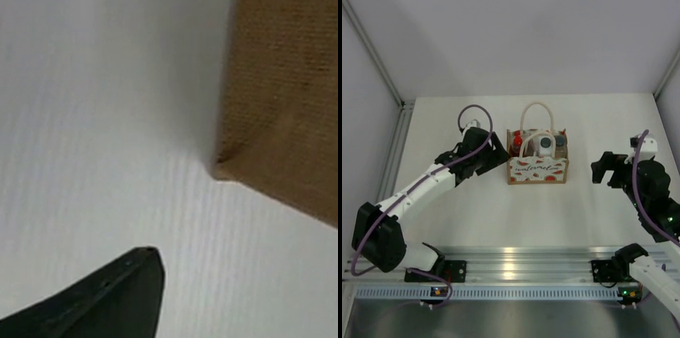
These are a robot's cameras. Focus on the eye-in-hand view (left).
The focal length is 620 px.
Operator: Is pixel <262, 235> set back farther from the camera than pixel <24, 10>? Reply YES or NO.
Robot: YES
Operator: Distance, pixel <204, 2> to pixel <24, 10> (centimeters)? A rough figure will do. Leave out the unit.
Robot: 7
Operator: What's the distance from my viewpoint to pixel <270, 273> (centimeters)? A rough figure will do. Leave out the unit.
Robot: 31
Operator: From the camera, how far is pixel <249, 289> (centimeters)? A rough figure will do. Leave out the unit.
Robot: 31
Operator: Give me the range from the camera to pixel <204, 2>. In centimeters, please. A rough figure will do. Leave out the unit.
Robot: 27
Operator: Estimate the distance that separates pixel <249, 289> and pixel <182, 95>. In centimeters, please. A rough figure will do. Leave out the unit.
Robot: 10
